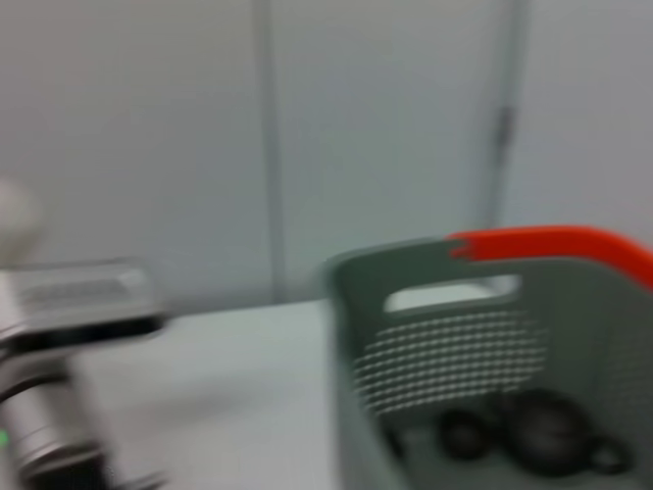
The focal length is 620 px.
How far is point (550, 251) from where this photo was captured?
0.49 m

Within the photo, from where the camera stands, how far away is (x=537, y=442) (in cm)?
49.3

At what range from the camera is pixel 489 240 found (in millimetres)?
479

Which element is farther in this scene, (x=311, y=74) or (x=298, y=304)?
(x=298, y=304)

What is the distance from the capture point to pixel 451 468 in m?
0.51

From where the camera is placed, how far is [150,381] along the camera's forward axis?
596 mm

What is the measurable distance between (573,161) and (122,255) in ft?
1.55

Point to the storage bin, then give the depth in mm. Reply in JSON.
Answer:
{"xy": [449, 347], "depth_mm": 517}

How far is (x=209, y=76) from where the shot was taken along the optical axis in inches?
23.35

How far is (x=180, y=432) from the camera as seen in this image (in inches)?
21.22

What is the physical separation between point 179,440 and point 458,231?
40.8 centimetres

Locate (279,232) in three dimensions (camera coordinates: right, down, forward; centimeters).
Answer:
(-6.2, -1.8, 69.8)

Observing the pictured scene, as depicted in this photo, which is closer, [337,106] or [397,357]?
[397,357]

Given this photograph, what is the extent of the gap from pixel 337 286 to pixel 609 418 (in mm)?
276

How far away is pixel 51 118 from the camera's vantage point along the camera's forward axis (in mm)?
581

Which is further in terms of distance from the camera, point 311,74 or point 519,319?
point 311,74

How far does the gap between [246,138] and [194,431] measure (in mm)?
289

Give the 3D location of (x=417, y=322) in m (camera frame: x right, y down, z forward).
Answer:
(0.068, 0.059, 0.496)
